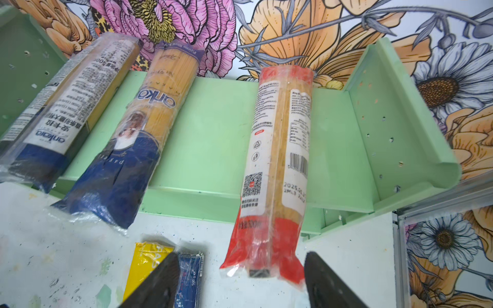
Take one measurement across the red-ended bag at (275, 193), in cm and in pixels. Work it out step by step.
Real size ≈ 26.3 cm
Opposite edges: (262, 277), (297, 66)
Size in the image = √((297 − 262)² + (277 − 66)²) = 214 px
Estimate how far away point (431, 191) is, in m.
0.14
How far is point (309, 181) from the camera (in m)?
0.22
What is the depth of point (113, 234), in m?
0.44
